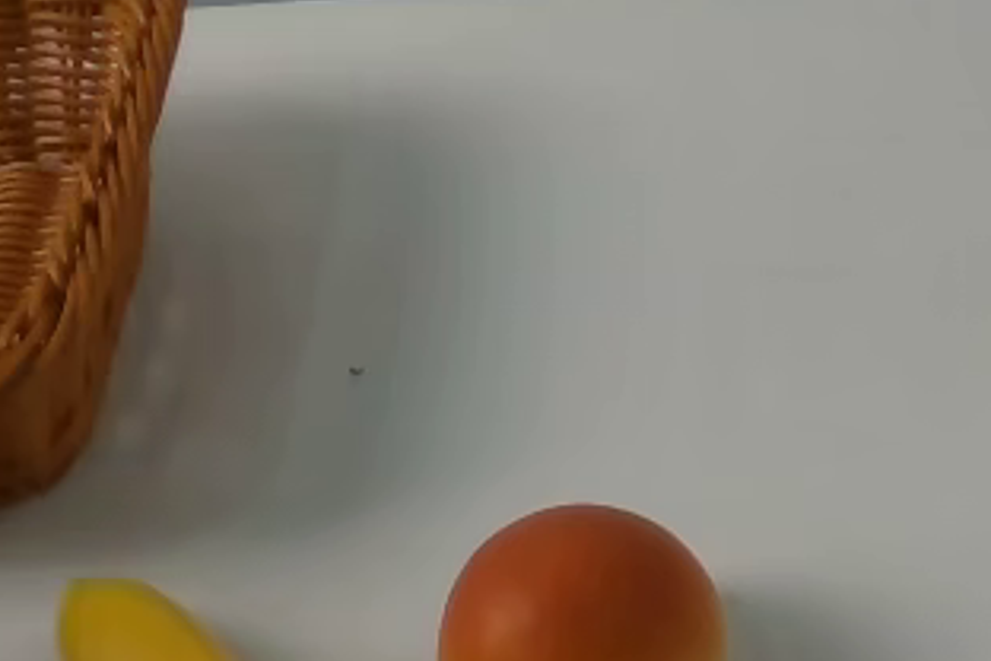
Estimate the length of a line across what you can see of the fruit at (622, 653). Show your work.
Real span ≈ 6.4 cm
Opposite edges: (439, 653), (725, 653)
Span in the image = 725 − 439 = 286 px
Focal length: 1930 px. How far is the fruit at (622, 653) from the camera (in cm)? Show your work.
Distance from the camera = focal length × real span / span in the image = 1930 × 6.4 / 286 = 43.2 cm
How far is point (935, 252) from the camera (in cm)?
56.0
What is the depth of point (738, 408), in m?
0.52
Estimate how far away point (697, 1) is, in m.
0.65
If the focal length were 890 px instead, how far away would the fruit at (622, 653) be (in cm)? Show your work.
Distance from the camera = focal length × real span / span in the image = 890 × 6.4 / 286 = 19.9 cm
